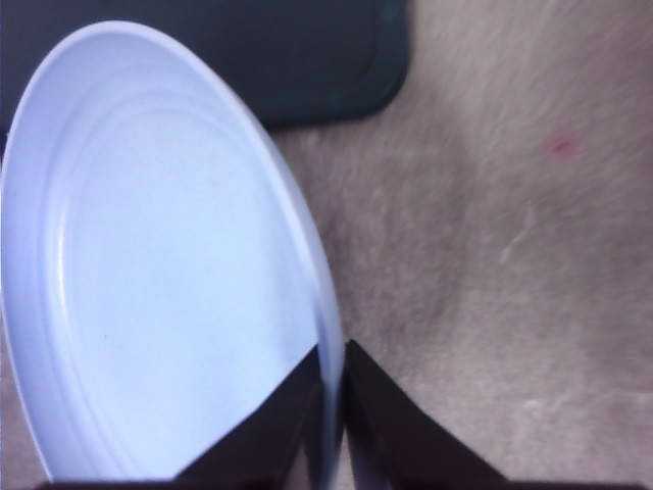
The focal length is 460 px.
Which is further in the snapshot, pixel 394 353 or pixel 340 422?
pixel 394 353

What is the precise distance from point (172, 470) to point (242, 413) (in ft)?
0.167

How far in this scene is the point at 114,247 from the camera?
0.647 feet

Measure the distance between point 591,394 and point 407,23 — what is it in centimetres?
16.1

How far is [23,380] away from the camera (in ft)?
0.717

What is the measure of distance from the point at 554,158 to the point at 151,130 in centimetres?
14.9

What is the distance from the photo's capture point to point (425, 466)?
68 millimetres

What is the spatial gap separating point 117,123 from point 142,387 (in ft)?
0.357

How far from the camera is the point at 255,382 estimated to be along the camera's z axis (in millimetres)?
149

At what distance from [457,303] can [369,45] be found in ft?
0.380

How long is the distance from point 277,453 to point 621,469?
14.9cm

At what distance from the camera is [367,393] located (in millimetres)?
92

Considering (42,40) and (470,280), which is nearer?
(470,280)

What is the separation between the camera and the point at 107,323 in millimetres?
208

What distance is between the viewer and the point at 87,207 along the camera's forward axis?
20.2 cm

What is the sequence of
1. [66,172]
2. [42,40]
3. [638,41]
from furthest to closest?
[42,40] > [66,172] > [638,41]

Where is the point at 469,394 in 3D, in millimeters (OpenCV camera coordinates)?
(52, 58, 179)

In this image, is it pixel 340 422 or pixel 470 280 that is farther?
pixel 470 280

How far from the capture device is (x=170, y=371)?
18.5cm

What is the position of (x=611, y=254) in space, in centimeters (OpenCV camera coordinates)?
(10.0, 0.4, 16.8)

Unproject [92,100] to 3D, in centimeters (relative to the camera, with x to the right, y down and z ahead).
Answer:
(-9.0, -5.3, 17.1)

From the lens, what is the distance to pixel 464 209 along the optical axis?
0.609 ft

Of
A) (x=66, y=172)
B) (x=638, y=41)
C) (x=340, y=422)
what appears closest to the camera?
(x=340, y=422)
